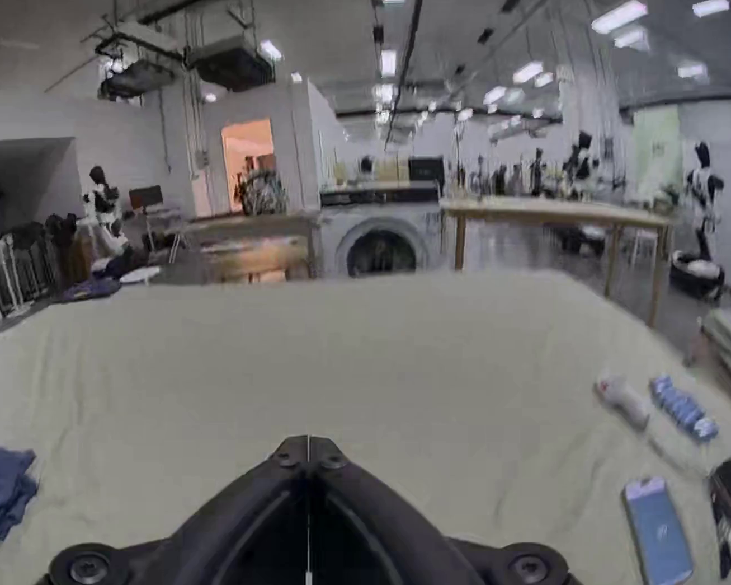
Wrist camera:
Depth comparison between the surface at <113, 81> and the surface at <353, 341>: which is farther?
the surface at <113, 81>

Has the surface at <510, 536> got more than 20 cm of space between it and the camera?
yes

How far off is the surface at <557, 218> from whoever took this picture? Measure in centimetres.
about 148.3 cm

